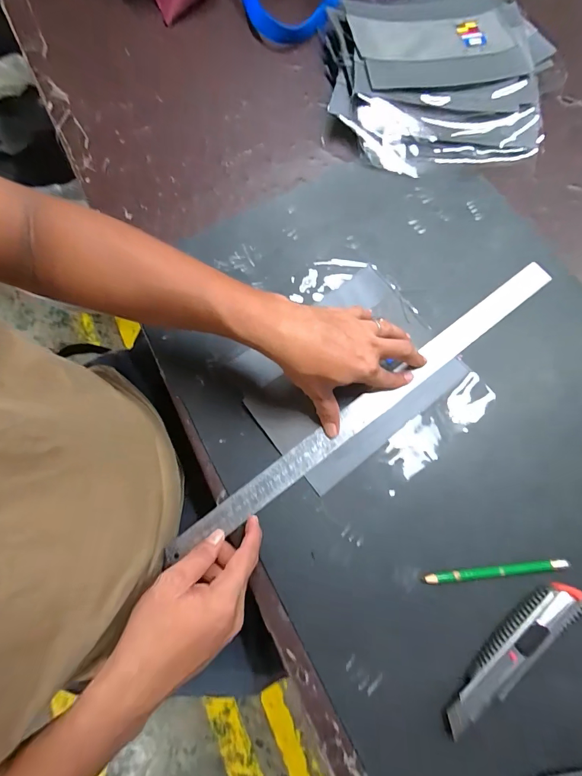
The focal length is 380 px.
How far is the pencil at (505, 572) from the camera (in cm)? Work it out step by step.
Edge pixels: (422, 580), (569, 563)
Physical size across the line of sight ≈ 14.1 cm
Size in pixels = √((569 - 422)² + (580 - 563)²) = 148 px
Depth = focal length · physical size / size in pixels = 380 · 14.1 / 148 = 36.2 cm
